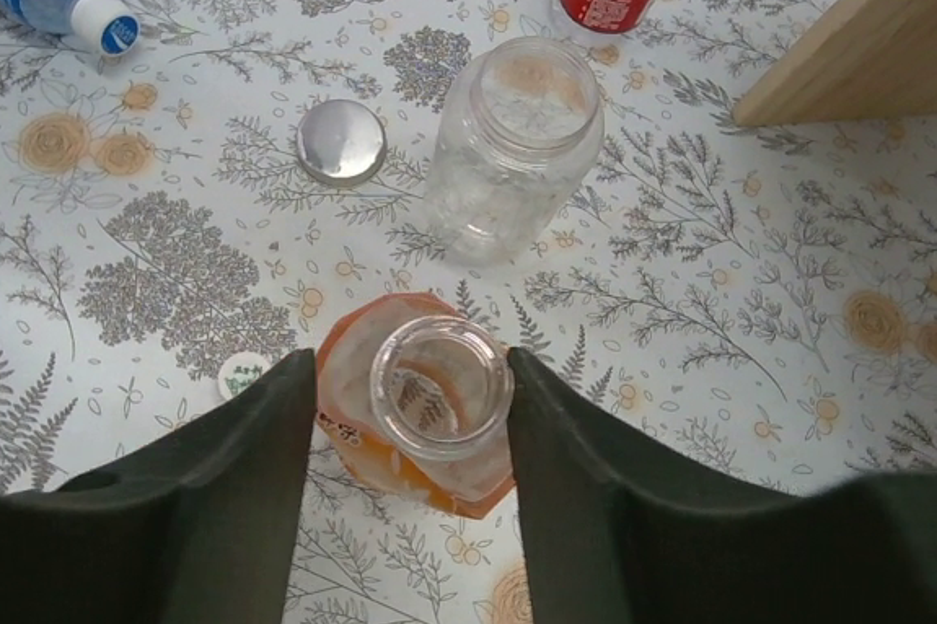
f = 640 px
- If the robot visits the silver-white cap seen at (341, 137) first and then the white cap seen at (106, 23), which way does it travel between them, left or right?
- left
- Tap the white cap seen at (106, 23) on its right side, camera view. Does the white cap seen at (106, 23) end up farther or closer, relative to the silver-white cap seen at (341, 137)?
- farther
